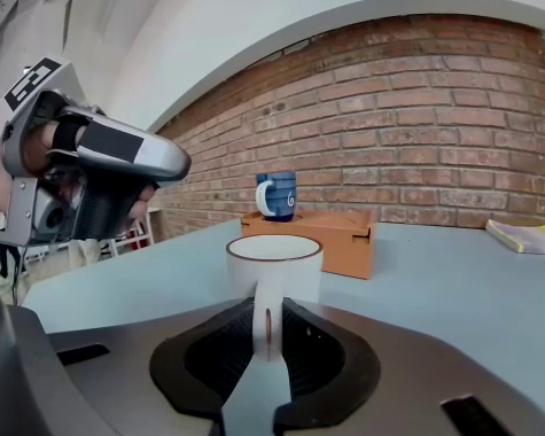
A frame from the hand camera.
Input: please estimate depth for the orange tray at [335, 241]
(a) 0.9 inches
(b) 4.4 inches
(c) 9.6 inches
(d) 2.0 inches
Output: (c)
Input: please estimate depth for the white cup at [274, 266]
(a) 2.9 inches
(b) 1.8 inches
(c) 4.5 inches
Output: (c)
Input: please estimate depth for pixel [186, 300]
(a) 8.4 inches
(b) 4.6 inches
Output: (a)
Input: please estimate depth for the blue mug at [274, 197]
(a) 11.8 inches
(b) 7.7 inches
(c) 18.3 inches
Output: (a)
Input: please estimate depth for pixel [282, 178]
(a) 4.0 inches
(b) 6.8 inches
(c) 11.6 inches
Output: (c)
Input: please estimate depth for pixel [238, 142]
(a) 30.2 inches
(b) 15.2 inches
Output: (a)
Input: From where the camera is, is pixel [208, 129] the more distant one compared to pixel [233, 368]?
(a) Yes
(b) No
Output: (a)
